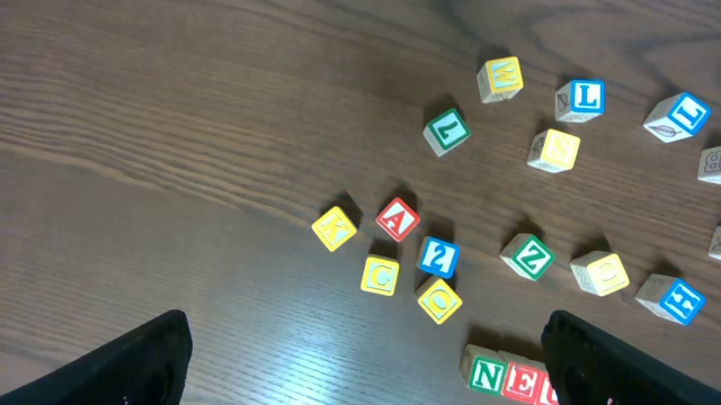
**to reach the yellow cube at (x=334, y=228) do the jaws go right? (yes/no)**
No

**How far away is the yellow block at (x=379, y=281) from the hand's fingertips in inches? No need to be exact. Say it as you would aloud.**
Nine inches

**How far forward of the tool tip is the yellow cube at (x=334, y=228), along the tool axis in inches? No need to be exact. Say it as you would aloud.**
Eight inches

